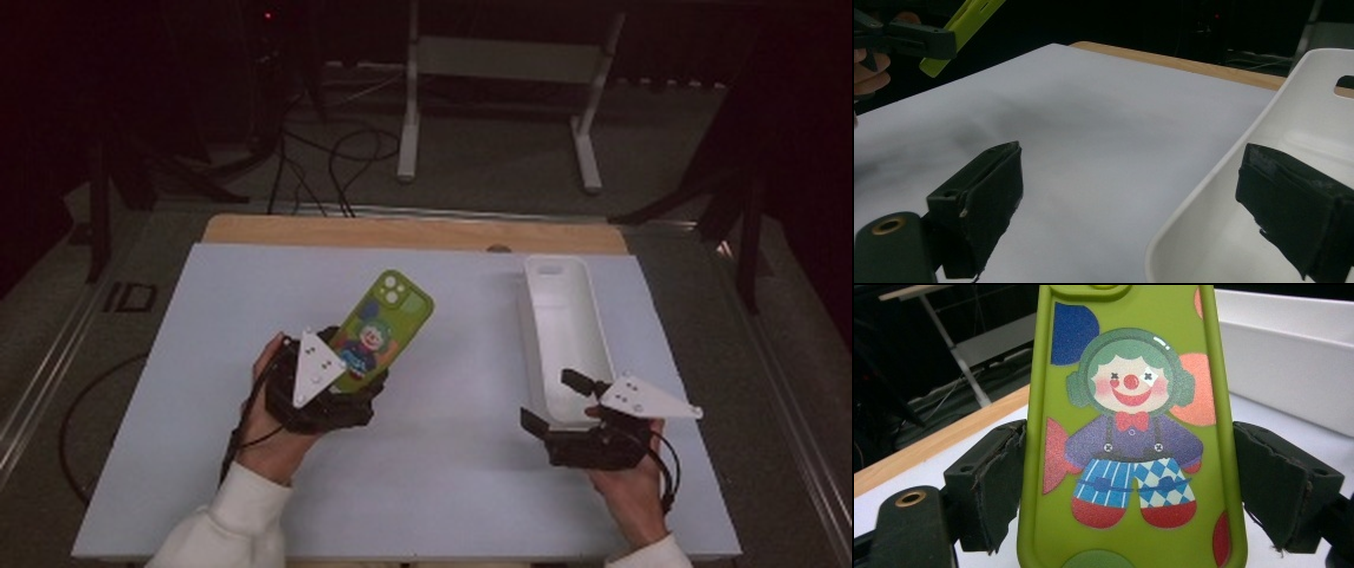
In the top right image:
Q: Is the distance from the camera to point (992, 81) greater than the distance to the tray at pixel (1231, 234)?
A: yes
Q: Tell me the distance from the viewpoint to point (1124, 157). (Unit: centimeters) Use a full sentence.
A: Seen from the camera, point (1124, 157) lies at a depth of 28.7cm.
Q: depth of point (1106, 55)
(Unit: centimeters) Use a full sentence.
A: Point (1106, 55) appears at a camera distance of 55.2cm.
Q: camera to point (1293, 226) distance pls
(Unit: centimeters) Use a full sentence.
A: The camera is separated from point (1293, 226) by 7.0cm.
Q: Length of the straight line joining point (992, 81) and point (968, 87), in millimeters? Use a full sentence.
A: The segment joining point (992, 81) and point (968, 87) has a length of 48mm.
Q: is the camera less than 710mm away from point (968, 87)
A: yes
